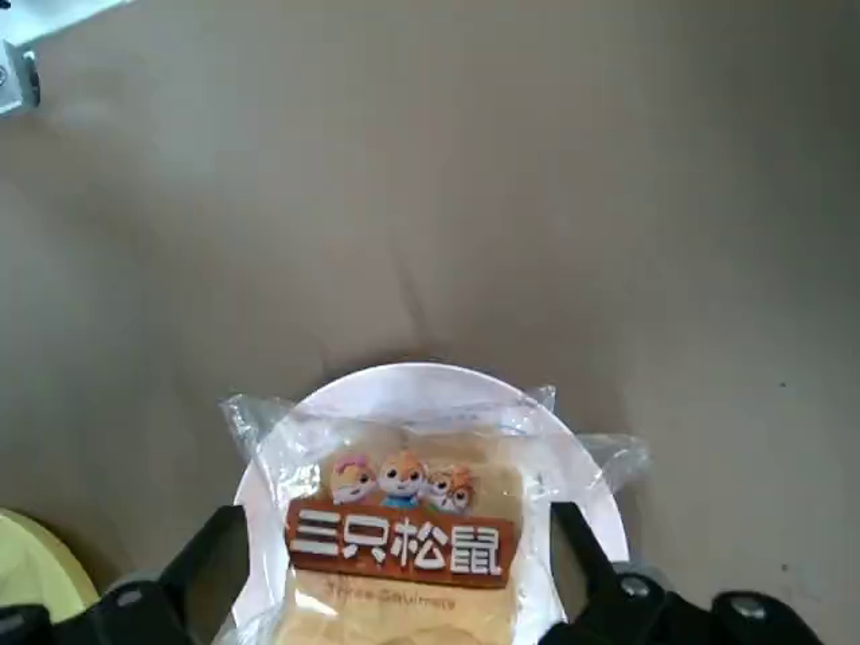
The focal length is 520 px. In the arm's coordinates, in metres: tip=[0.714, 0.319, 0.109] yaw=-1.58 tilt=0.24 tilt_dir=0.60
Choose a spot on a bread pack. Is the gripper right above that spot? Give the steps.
Bread pack: at (402, 538)
Spot straight below the gripper: (410, 496)
Gap right in the image ≈ -0.002 m
Gap up in the image ≈ -0.012 m
Image right, in the arm's axes = (cos(yaw), sin(yaw)) = (cos(-1.58), sin(-1.58)) = (-0.009, -1.000)
Image up, in the arm's axes = (-sin(yaw), cos(yaw)) = (1.000, -0.009)
Move = gap right × image right + gap up × image up = -0.002 × (-0.009, -1.000) + (-0.012) × (1.000, -0.009) = (-0.012, 0.002) m
Goal = tip + move = (0.714, 0.319) + (-0.012, 0.002) = (0.702, 0.321) m
Length of the move = √((-0.012)² + 0.002²) = 0.012 m
Lined up (within 0.02 m)? 0.012 < 0.02, so yes
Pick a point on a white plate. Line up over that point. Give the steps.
White plate: at (402, 383)
Spot straight below the gripper: (410, 496)
Gap right in the image ≈ -0.018 m
Gap up in the image ≈ 0.034 m
Image right, in the arm's axes = (cos(yaw), sin(yaw)) = (cos(-1.58), sin(-1.58)) = (-0.009, -1.000)
Image up, in the arm's axes = (-sin(yaw), cos(yaw)) = (1.000, -0.009)
Move = gap right × image right + gap up × image up = -0.018 × (-0.009, -1.000) + 0.034 × (1.000, -0.009) = (0.034, 0.018) m
Goal = tip + move = (0.714, 0.319) + (0.034, 0.018) = (0.748, 0.337) m
Length of the move = √(0.034² + 0.018²) = 0.038 m
Already lined up (within 0.02 m)? 0.038 ≥ 0.02, so no
